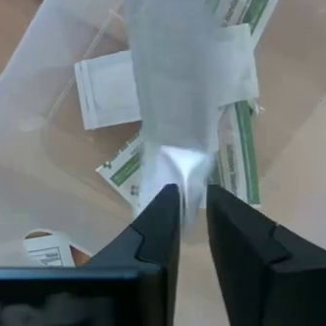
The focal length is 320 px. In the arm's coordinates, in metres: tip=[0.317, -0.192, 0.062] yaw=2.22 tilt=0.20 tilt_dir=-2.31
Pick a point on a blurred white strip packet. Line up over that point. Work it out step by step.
Blurred white strip packet: at (171, 81)
Spot straight below the gripper: (193, 161)
Gap right in the image ≈ -0.011 m
Gap up in the image ≈ 0.041 m
Image right, in the arm's axes = (cos(yaw), sin(yaw)) = (cos(2.22), sin(2.22)) = (-0.605, 0.797)
Image up, in the arm's axes = (-sin(yaw), cos(yaw)) = (-0.797, -0.605)
Move = gap right · image right + gap up · image up = -0.011 · (-0.605, 0.797) + 0.041 · (-0.797, -0.605) = (-0.026, -0.034) m
Goal = tip + move = (0.317, -0.192) + (-0.026, -0.034) = (0.291, -0.226) m
Distance to move = √((-0.026)² + (-0.034)²) = 0.043 m
Already lined up (within 0.02 m)? 0.043 ≥ 0.02, so no
